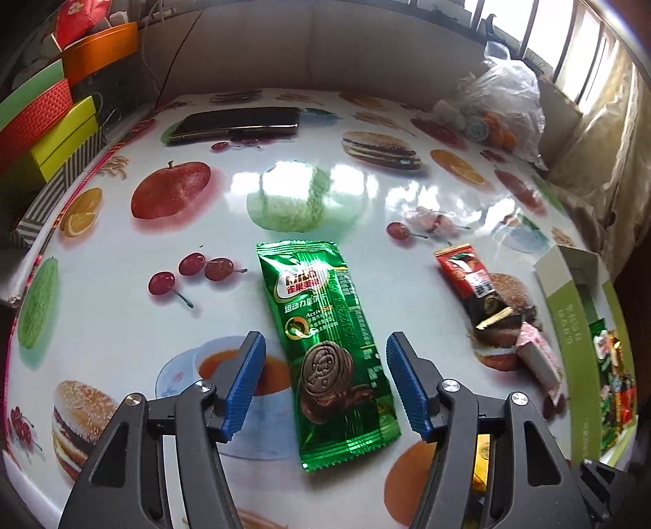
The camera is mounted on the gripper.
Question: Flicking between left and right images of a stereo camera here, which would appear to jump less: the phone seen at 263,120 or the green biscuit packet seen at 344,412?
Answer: the phone

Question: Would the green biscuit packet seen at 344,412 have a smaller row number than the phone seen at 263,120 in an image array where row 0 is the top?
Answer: no

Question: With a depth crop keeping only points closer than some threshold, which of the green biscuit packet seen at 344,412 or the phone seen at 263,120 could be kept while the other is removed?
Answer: the green biscuit packet

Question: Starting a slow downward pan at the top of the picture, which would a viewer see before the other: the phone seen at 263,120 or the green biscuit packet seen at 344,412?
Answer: the phone

